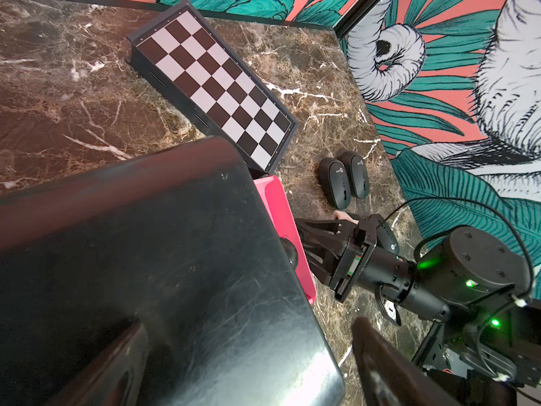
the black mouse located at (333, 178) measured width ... 52 millimeters
